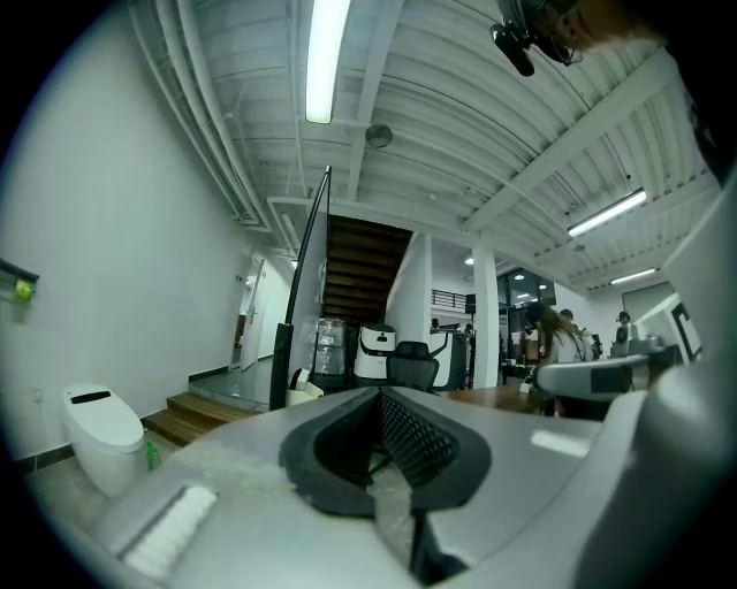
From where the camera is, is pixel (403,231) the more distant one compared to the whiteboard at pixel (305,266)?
yep

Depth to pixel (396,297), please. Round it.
299 cm

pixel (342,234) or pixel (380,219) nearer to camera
pixel (380,219)

